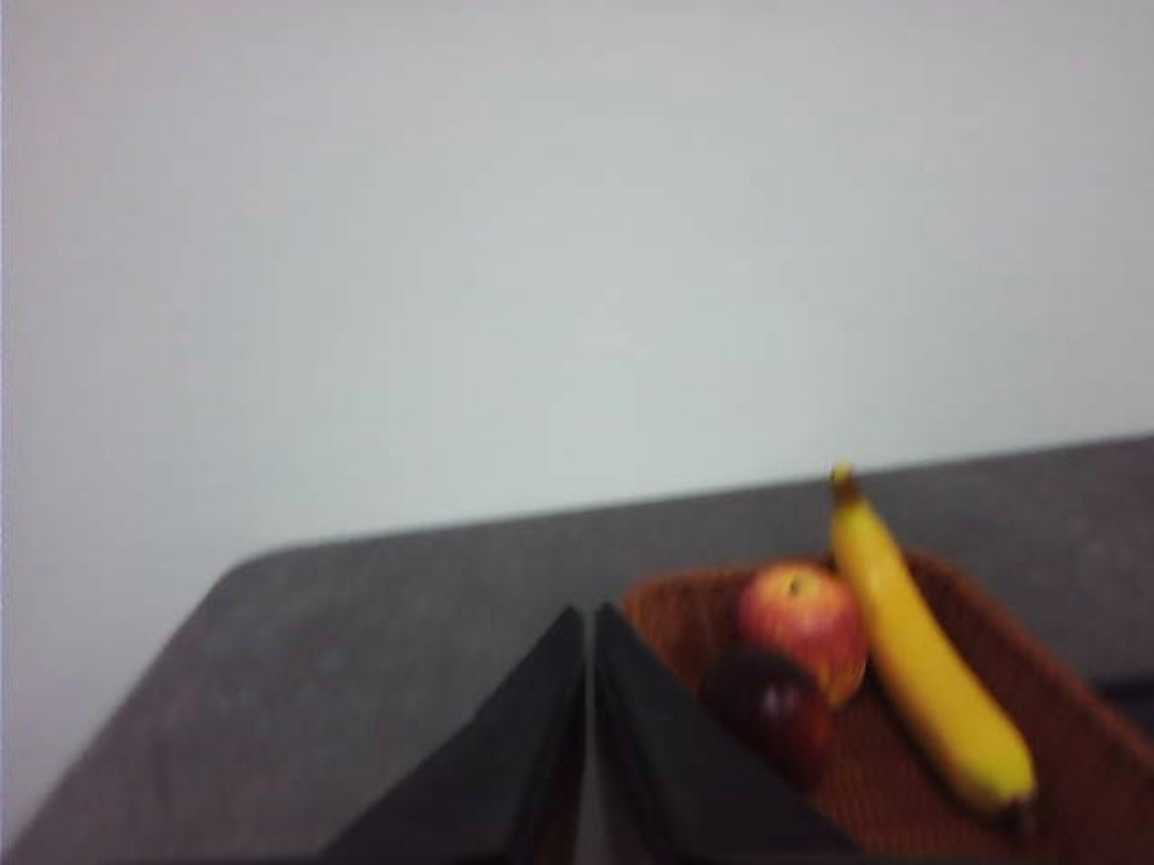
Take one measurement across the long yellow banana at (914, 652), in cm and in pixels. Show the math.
Real span ≈ 17.5 cm
Edges: (831, 521), (1015, 810)
Apparent span = √((1015 − 831)² + (810 − 521)²) = 343 px
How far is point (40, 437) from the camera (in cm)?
69.6
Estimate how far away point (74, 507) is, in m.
0.715
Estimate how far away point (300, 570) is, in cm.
70.8
